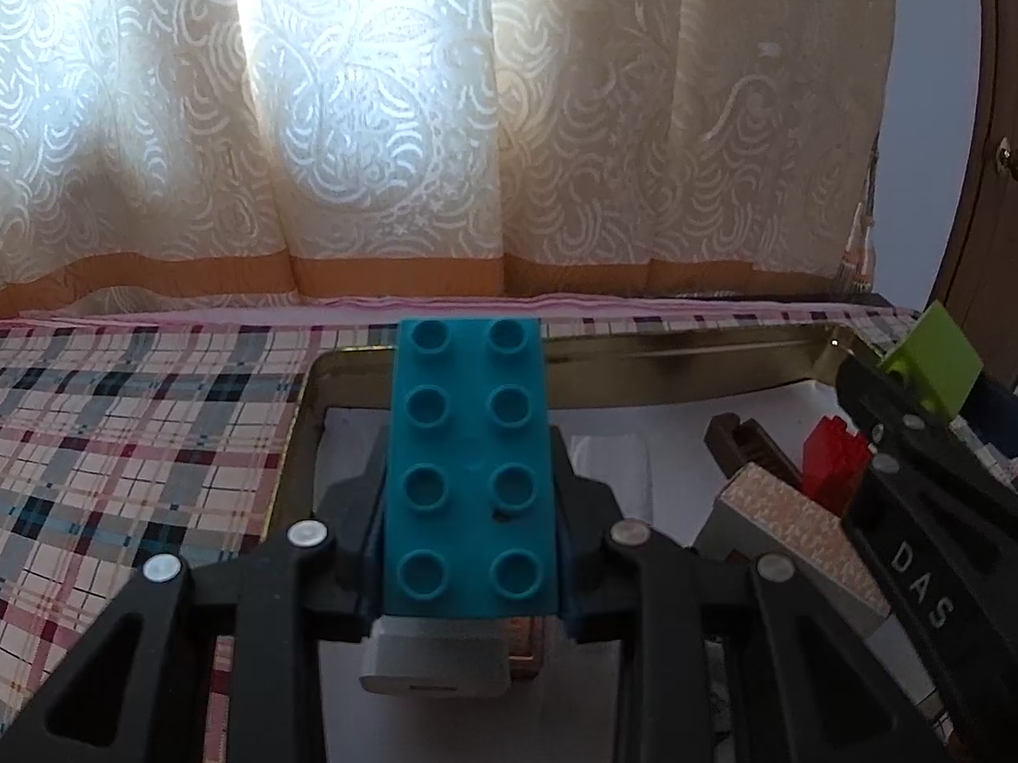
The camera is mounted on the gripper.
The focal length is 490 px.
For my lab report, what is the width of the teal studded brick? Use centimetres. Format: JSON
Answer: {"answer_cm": 3.1}
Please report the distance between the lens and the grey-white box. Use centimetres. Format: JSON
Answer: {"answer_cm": 9.8}
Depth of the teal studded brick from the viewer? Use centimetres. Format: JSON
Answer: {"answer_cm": 8.7}
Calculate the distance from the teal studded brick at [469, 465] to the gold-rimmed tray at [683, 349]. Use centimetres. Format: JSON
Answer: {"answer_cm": 17.2}
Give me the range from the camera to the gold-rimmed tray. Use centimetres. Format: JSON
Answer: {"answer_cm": 22.4}
